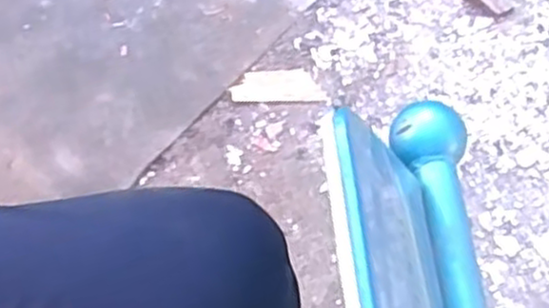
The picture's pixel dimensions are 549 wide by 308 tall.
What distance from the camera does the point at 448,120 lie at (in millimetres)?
560

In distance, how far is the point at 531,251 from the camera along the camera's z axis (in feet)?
3.638

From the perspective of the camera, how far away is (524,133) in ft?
3.898

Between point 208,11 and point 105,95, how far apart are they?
0.235 m

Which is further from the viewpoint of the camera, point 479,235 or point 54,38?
point 54,38

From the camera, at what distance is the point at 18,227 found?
383 mm

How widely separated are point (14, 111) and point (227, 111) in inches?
13.87

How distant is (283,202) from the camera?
1163 mm

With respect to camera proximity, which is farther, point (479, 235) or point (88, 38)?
point (88, 38)

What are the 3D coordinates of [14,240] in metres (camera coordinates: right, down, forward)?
(-0.131, 0.043, 0.377)

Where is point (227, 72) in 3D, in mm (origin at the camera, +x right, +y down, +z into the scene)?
(-78, -136, 1258)

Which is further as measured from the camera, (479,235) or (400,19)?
(400,19)

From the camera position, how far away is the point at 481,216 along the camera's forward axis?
1136mm

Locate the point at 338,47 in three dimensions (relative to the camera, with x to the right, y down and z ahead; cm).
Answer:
(10.9, -18.3, 128.1)

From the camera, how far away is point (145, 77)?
1262 millimetres

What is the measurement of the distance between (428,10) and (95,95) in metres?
0.586

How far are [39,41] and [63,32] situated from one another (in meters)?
0.043

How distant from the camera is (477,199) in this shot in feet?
3.779

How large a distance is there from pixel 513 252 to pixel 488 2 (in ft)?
1.464

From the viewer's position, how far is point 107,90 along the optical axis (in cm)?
124.7

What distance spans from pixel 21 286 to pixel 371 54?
0.984 meters
